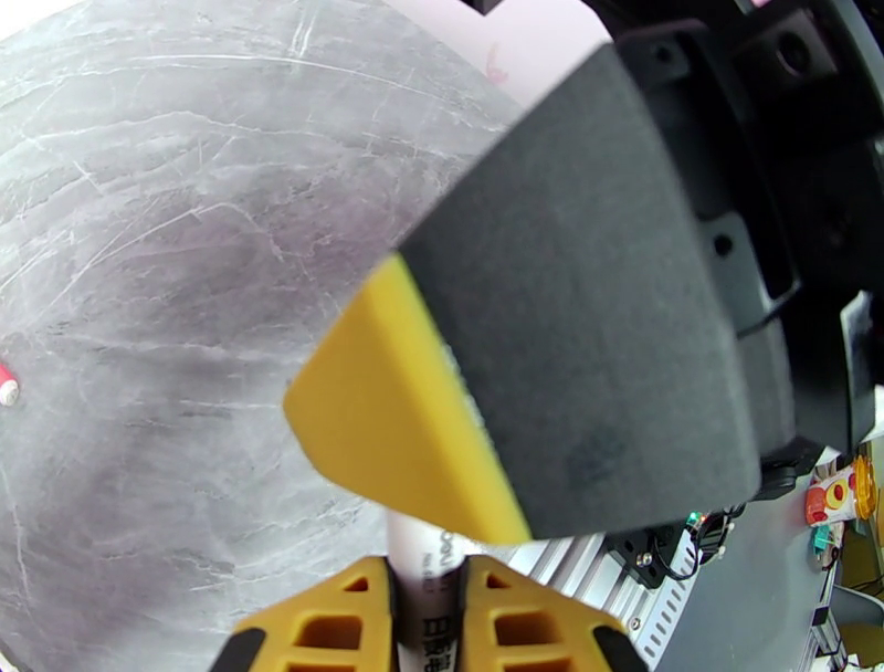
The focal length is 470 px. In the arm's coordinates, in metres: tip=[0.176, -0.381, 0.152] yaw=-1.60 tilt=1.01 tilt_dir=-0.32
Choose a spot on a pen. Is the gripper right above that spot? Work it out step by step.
Pen: pixel (418, 543)
Where the gripper would land: (314, 566)
Offset right in the image ≈ -0.012 m, after correcting for the viewing angle (in raw pixels, the point is right of the landing spot)
Offset up in the image ≈ 0.007 m
Image right, in the arm's axes = (cos(yaw), sin(yaw)) = (cos(-1.60), sin(-1.60)) = (-0.029, -1.000)
Image up, in the arm's axes = (-sin(yaw), cos(yaw)) = (1.000, -0.029)
Move = offset right * image right + offset up * image up = -0.012 * (-0.029, -1.000) + 0.007 * (1.000, -0.029) = (0.007, 0.012) m
New position = tip + move = (0.176, -0.381) + (0.007, 0.012) = (0.183, -0.369) m
Length of the move = sqrt(0.007^2 + 0.012^2) = 0.014 m
Lined up (within 0.02 m)? 0.014 < 0.02, so yes
